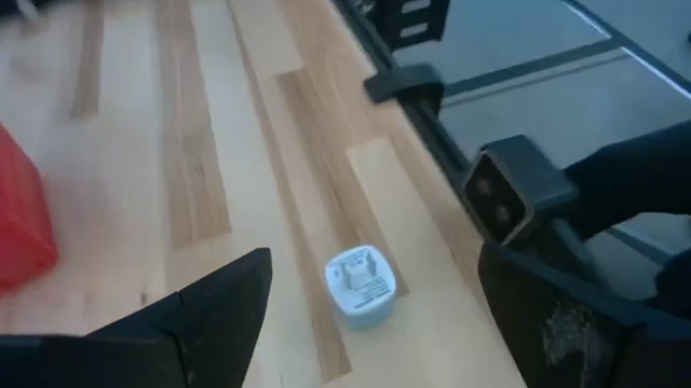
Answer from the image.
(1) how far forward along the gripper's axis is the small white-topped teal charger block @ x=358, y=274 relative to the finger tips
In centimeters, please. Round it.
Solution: Roughly 4 cm ahead of the tips.
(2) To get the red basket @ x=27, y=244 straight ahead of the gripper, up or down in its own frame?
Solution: Shift down.
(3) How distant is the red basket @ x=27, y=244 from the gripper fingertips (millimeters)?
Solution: approx 199 mm
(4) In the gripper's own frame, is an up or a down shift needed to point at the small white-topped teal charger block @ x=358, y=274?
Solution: It's down.
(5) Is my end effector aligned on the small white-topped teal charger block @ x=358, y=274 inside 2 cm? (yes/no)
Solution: No.
